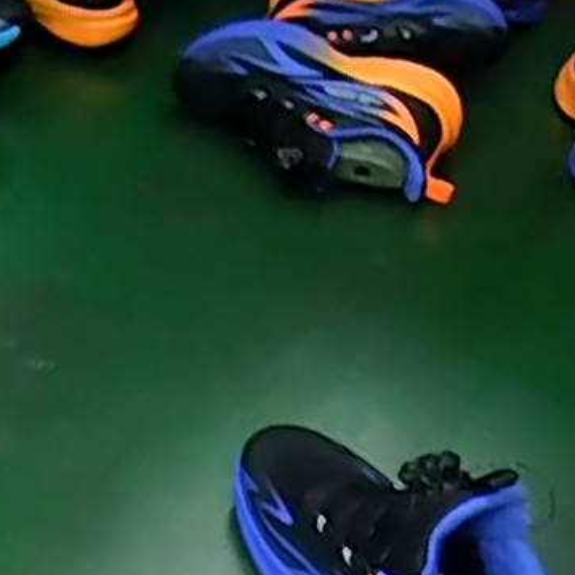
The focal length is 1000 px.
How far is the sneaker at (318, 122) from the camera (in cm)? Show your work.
Edges: (177, 63), (448, 151)
Actual span parallel to the image plane: about 24.8 cm
Span in pixels = sqrt((448 - 177)^2 + (151 - 63)^2) = 285 px
Depth = focal length * actual span / span in pixels = 1000 * 24.8 / 285 = 87.0 cm
